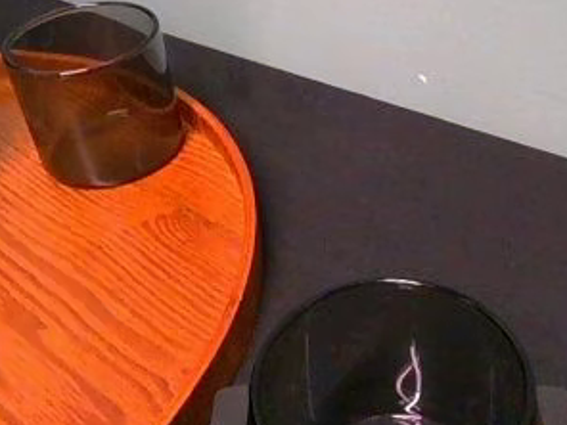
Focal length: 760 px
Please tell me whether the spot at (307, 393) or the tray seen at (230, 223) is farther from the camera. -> tray seen at (230, 223)
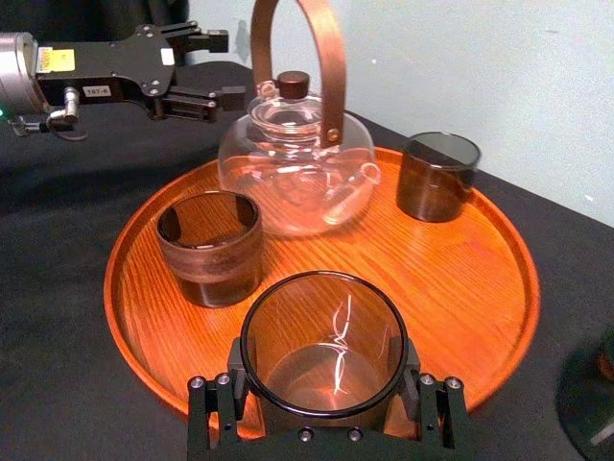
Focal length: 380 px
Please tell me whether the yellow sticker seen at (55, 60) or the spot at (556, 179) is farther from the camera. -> spot at (556, 179)
